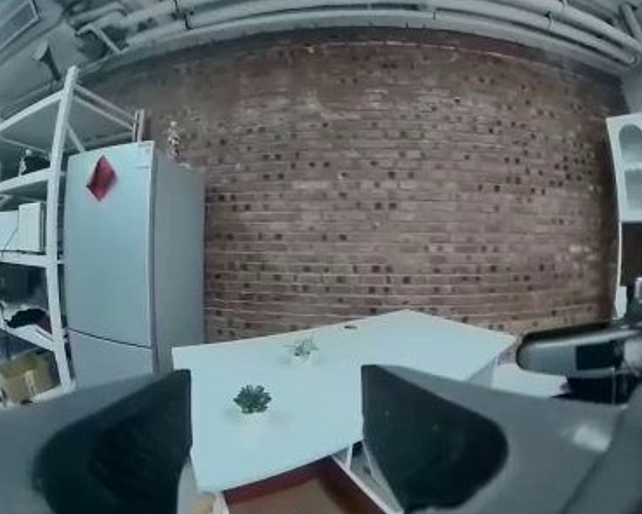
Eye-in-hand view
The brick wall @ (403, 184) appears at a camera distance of 1.38 meters.
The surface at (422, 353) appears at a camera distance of 0.88 meters.
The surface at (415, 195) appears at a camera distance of 1.38 meters.
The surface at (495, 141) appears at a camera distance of 1.35 meters.
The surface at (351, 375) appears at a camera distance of 0.72 meters.
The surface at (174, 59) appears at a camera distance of 1.32 meters.
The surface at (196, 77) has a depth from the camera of 1.33 meters.
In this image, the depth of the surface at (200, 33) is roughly 1.17 meters.
